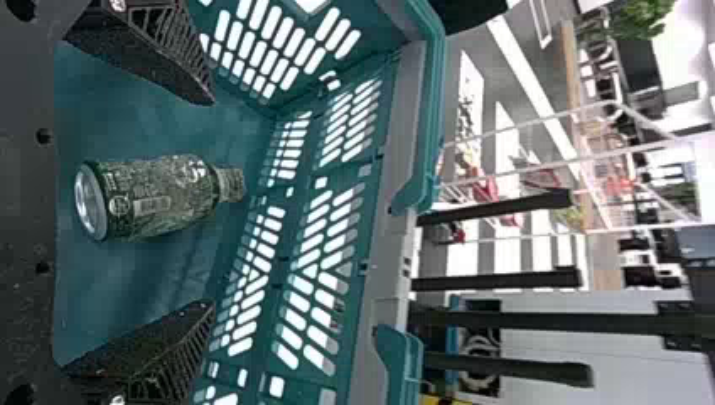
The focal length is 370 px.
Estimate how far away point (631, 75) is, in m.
7.261
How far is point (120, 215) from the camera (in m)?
0.273
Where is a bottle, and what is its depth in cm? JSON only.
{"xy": [142, 198], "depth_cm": 28.5}
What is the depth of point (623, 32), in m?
6.168
